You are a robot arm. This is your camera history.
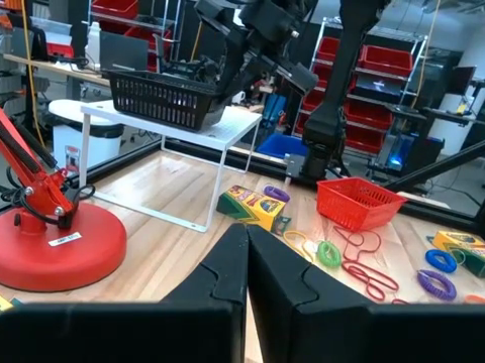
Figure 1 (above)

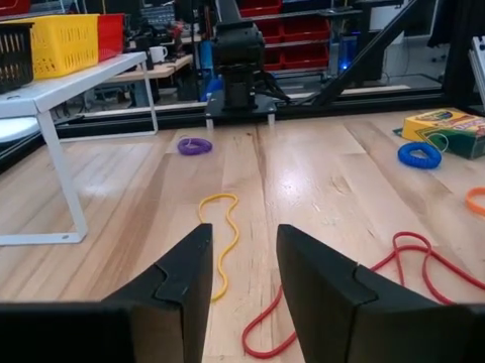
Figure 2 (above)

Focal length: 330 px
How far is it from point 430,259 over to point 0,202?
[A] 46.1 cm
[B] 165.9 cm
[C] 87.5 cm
[A]
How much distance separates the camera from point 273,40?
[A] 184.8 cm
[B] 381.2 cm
[B]
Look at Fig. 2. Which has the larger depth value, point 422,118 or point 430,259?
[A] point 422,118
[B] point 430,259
[A]
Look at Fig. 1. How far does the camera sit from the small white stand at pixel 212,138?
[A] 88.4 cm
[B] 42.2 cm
[B]
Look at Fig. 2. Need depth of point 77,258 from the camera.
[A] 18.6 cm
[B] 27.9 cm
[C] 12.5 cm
[B]
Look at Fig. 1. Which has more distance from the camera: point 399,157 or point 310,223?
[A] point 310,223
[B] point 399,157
[B]
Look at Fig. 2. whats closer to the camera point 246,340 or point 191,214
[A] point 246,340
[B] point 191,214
[A]
